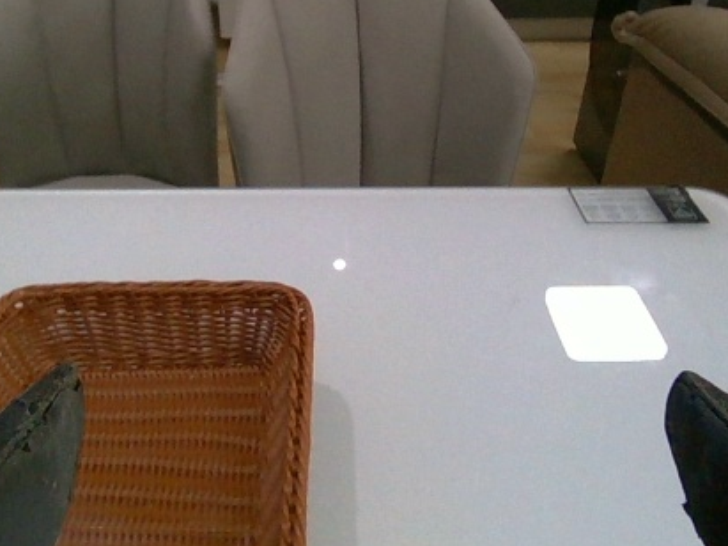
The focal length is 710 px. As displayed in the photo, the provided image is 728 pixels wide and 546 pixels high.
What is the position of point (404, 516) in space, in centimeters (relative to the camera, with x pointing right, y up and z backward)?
(2.6, -15.9, -47.2)

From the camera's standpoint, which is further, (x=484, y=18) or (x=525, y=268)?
(x=484, y=18)

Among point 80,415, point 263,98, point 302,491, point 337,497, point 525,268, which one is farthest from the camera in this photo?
point 263,98

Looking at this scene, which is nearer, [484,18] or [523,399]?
[523,399]

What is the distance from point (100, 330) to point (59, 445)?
47.8 cm

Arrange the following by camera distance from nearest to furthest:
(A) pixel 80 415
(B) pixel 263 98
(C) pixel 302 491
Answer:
(A) pixel 80 415, (C) pixel 302 491, (B) pixel 263 98

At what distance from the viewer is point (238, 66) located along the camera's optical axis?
0.95 m

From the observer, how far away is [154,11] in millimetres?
1100

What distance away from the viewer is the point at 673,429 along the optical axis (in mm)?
102

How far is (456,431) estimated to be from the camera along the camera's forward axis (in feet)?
1.75

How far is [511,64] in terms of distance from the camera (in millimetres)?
1019

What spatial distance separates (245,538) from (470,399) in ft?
0.69

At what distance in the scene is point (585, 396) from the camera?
58.0 centimetres

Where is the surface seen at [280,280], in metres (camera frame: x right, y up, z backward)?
(-0.080, -0.007, -0.673)

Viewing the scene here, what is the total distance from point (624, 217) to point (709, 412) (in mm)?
759

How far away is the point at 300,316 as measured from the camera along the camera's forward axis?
1.660 ft

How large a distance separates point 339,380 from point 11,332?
252mm

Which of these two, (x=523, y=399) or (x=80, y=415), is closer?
(x=80, y=415)

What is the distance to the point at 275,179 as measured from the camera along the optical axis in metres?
1.04

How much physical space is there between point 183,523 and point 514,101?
31.29 inches

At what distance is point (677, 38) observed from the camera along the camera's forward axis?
57.00 inches

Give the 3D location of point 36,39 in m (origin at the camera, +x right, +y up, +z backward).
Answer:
(-0.565, 0.401, -1.157)

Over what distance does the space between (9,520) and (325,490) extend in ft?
1.37
